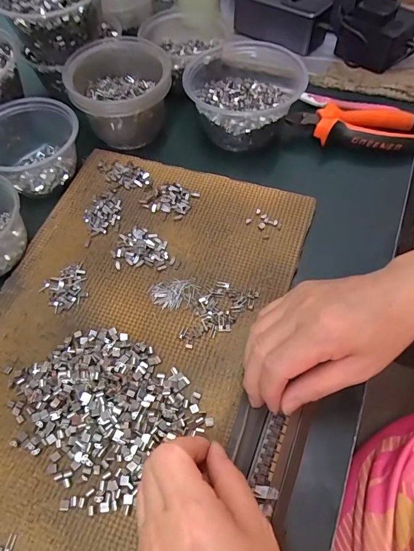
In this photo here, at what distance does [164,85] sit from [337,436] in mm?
389

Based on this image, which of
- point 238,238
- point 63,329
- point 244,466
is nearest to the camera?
point 244,466

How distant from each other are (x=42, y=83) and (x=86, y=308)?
1.142ft

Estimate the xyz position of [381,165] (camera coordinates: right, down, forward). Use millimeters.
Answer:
(209, -127, 467)

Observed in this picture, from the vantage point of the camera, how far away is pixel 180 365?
30.0cm

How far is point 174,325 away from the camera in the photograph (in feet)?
1.053

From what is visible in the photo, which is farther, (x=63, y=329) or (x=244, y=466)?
(x=63, y=329)

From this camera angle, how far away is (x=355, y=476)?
339 millimetres

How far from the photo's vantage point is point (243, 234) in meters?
0.379

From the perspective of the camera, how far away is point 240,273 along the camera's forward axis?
354 millimetres

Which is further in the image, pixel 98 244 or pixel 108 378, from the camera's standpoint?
pixel 98 244

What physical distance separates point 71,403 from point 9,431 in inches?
2.15

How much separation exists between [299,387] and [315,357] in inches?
1.18

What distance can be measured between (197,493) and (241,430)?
0.100 metres

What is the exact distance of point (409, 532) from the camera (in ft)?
0.786

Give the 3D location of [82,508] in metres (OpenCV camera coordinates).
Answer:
(-0.090, 0.168, 0.236)

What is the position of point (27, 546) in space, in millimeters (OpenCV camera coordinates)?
(-126, 190, 223)

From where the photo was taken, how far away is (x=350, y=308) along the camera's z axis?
0.227 metres

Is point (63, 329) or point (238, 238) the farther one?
point (238, 238)

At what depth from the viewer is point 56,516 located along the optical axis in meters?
0.234

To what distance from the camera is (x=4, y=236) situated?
1.222ft

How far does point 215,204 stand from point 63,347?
21.5 cm

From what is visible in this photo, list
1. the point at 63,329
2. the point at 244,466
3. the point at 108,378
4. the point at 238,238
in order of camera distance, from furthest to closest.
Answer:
1. the point at 238,238
2. the point at 63,329
3. the point at 108,378
4. the point at 244,466
